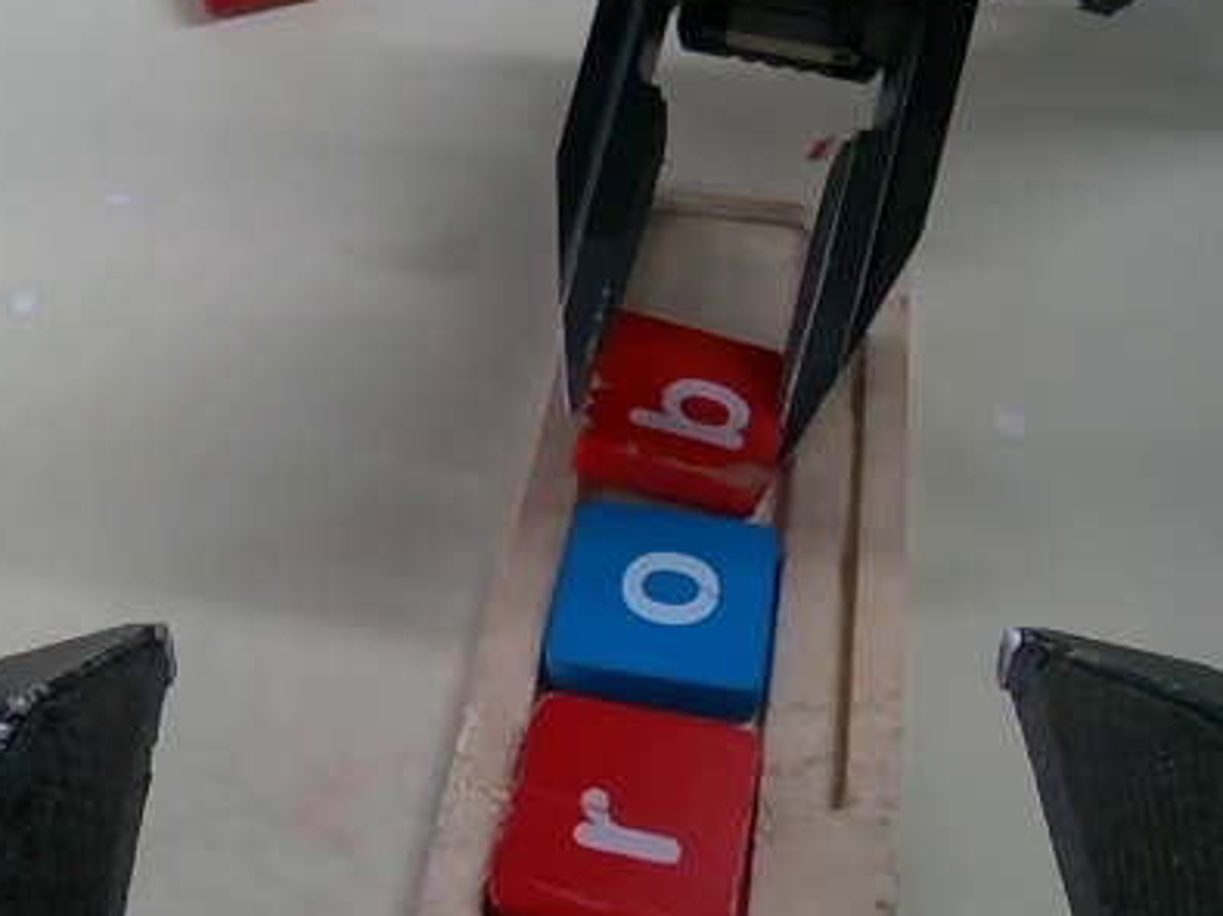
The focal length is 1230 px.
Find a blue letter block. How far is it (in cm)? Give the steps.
Pixel: (659, 622)
Edge pixels: (557, 591), (771, 626)
Size in pixels = √((771 − 557)² + (626 − 591)²) = 217 px
Actual size ≈ 3.1 cm
Depth = focal length × actual size ÷ size in pixels = 1230 × 3.1 ÷ 217 = 17.6 cm
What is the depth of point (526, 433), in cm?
21.3
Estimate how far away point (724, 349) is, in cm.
20.2
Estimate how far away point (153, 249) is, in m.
0.248
